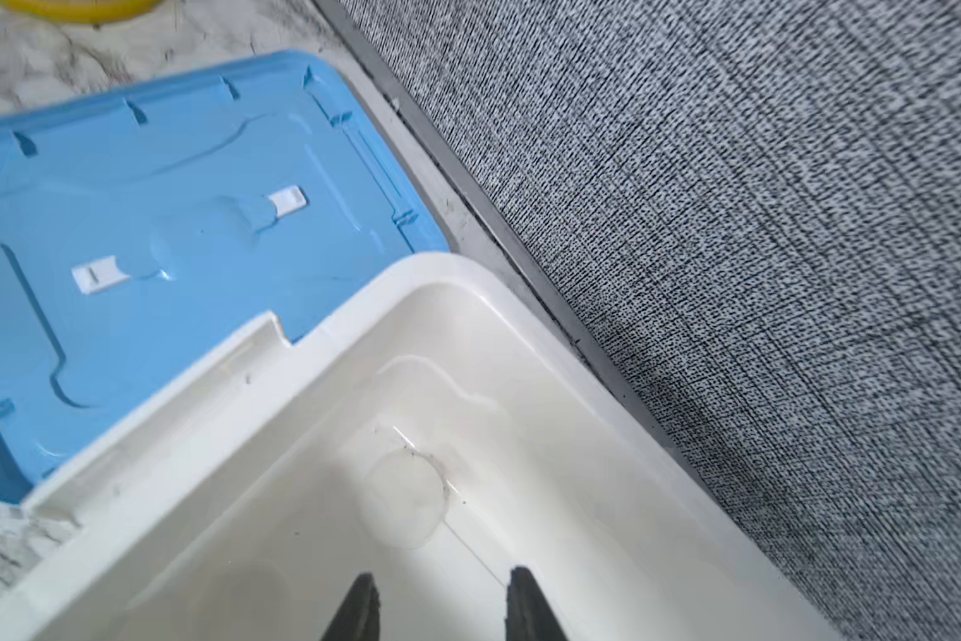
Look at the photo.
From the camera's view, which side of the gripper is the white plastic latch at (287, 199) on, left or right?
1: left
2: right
1
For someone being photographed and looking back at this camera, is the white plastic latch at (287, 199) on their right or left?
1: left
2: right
2
